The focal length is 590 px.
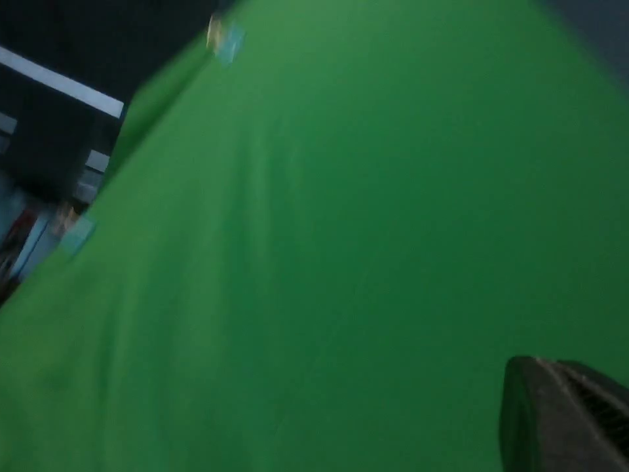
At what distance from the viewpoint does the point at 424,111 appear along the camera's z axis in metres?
0.441

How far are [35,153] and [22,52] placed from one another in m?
0.242

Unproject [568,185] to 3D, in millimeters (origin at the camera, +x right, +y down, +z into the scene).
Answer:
(183, -37, 425)

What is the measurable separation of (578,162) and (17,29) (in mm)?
1444

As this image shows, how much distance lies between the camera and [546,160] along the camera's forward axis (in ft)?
1.402

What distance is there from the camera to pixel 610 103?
419mm

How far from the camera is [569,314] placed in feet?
1.366

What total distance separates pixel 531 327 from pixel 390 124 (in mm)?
181

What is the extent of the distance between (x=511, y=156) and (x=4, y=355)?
483 millimetres

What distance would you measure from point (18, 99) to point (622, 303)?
4.801 ft

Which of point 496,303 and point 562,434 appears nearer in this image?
point 562,434

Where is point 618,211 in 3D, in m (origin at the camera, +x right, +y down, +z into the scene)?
(0.217, -0.018, 0.420)

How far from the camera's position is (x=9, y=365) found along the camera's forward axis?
21.82 inches

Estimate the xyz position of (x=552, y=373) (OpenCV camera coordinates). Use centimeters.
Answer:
(4.2, 2.4, 10.3)

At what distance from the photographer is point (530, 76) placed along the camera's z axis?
43.1 cm

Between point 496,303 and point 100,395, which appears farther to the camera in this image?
point 100,395

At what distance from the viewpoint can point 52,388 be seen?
0.521 m

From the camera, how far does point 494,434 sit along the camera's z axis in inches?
16.23

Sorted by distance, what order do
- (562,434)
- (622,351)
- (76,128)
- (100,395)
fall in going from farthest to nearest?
(76,128) > (100,395) > (622,351) > (562,434)

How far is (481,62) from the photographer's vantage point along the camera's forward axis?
0.438 m

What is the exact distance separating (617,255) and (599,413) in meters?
0.369

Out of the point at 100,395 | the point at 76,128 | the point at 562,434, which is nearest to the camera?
the point at 562,434

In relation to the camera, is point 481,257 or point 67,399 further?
point 67,399
